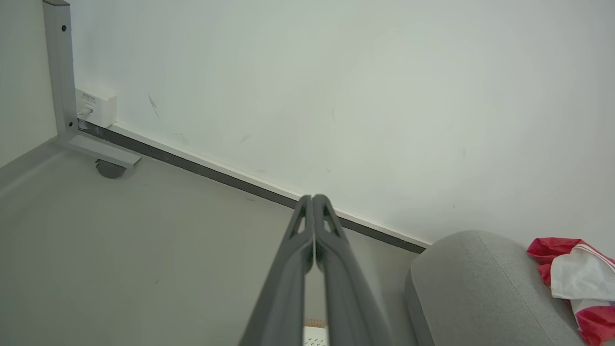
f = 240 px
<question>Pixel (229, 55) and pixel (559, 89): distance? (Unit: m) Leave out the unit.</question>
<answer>0.867</answer>
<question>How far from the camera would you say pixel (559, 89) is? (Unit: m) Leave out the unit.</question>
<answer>0.587</answer>
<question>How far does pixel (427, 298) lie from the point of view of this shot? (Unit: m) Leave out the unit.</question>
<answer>0.601</answer>
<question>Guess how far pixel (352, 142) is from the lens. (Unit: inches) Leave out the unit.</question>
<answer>27.4</answer>
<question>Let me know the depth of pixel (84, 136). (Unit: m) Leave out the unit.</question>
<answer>0.626</answer>
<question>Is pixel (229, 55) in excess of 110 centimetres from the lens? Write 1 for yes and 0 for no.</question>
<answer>0</answer>
